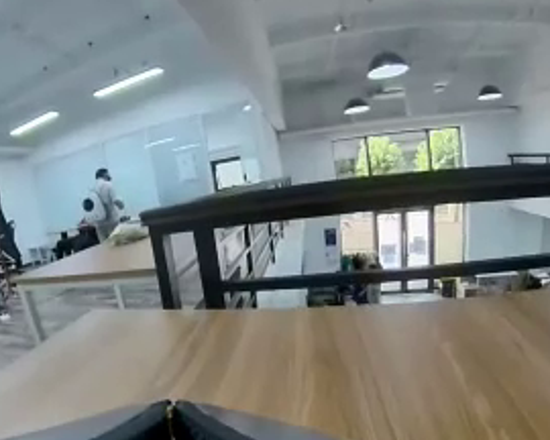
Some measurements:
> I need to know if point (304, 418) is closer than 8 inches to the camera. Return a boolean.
False
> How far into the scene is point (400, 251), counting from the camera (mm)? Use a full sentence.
Along the camera's viewing axis, point (400, 251) is 7259 millimeters out.
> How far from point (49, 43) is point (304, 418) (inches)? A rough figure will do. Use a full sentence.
The distance of point (304, 418) from point (49, 43) is about 211 inches.
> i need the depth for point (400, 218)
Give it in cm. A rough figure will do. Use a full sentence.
The camera is separated from point (400, 218) by 722 centimeters.
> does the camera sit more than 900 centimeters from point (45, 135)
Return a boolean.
False
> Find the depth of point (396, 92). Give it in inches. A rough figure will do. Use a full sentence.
The camera is separated from point (396, 92) by 244 inches.
